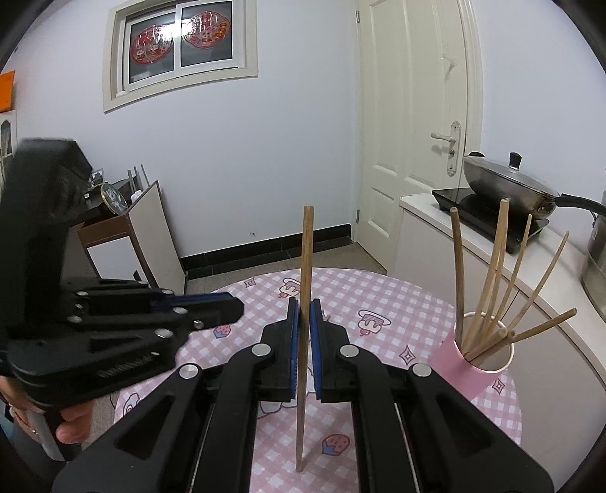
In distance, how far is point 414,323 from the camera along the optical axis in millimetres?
324

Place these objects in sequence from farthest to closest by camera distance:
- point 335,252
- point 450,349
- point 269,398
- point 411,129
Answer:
point 335,252, point 411,129, point 450,349, point 269,398

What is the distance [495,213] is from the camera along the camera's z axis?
434 millimetres

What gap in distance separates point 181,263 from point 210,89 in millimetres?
1232

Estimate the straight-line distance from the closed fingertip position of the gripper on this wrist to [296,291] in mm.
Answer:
282

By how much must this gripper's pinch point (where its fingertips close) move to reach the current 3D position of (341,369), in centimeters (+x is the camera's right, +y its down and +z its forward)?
(1.3, 0.7, -5.6)

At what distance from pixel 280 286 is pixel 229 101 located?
4.295 feet

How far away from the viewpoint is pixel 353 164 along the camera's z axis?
1649 millimetres

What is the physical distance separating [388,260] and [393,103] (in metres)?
1.01

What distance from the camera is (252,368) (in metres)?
0.07

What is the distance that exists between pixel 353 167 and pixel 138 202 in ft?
4.73

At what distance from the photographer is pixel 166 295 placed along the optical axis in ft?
0.44

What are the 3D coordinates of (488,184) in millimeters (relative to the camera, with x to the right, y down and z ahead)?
(446, -150, 411)

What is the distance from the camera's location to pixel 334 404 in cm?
22.9

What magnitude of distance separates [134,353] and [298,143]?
62.27 inches

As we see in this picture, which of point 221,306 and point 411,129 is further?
point 411,129

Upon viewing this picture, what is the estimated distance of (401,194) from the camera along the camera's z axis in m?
1.26

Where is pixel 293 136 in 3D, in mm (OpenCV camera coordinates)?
(-55, -731, 1433)

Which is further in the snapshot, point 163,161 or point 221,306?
point 163,161

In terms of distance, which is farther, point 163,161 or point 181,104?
point 163,161

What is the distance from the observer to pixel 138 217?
2.876ft

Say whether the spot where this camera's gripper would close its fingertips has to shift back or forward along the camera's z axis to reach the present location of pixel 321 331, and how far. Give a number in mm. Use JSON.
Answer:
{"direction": "back", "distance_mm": 37}

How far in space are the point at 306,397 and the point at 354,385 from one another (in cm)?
21.8

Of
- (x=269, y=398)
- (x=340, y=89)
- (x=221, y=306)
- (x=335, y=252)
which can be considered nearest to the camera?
(x=269, y=398)

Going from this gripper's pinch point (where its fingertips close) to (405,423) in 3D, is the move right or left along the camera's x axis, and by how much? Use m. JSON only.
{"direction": "right", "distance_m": 0.032}

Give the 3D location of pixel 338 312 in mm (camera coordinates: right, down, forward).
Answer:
(59, 103, 360)

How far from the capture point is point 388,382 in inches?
2.43
